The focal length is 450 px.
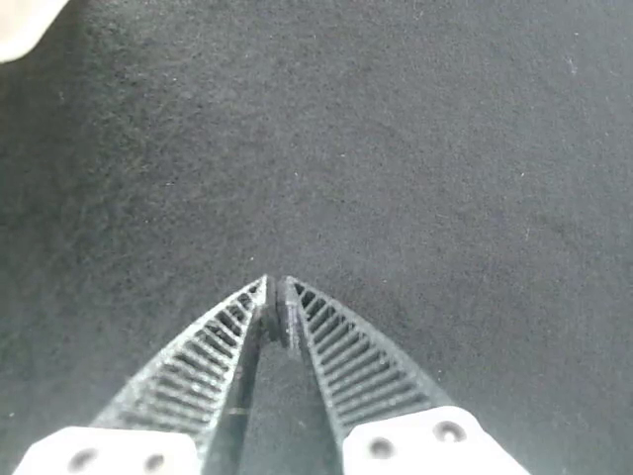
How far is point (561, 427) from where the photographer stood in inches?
7.53

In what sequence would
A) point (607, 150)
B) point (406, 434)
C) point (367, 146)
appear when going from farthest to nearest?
point (607, 150) → point (367, 146) → point (406, 434)

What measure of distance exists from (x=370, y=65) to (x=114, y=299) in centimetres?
15.5

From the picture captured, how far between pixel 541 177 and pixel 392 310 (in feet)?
0.36

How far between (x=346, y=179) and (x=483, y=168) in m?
0.07

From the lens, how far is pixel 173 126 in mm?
183

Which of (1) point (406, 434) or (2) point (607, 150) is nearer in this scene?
(1) point (406, 434)

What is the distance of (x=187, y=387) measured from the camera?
91 mm

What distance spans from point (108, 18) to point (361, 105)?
0.12 metres

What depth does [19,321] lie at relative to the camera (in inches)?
5.89

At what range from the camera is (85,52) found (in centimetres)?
18.2

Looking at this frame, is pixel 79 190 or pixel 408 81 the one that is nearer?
pixel 79 190

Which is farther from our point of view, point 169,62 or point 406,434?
point 169,62

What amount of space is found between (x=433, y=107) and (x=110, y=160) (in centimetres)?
15.0

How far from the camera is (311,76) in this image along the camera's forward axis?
0.21 meters

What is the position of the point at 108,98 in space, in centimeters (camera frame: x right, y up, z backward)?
(-8.0, 5.2, -17.9)

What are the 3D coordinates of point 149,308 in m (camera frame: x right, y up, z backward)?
(-0.058, -0.028, -0.162)

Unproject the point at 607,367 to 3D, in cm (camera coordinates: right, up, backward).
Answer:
(13.6, -6.3, -20.6)

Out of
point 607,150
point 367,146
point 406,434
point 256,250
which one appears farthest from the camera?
point 607,150

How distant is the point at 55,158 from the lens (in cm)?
16.7

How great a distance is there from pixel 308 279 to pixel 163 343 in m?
0.06

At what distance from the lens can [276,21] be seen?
21.2 cm

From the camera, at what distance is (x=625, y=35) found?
279mm
